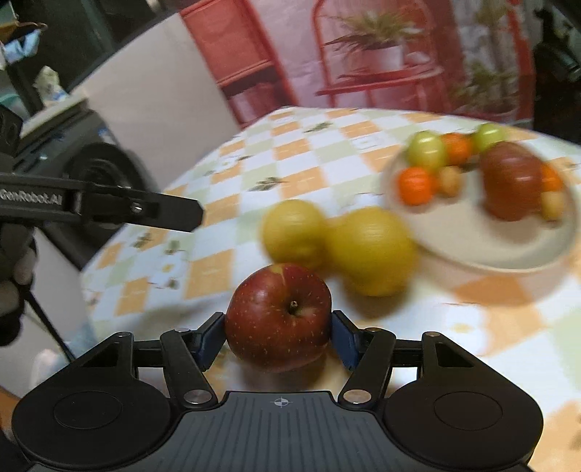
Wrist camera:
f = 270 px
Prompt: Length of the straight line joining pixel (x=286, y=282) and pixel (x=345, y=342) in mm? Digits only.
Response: 41

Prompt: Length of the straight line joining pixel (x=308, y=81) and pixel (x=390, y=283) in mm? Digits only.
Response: 785

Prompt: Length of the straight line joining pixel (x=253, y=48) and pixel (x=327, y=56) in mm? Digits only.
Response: 225

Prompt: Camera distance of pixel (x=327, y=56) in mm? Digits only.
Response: 652

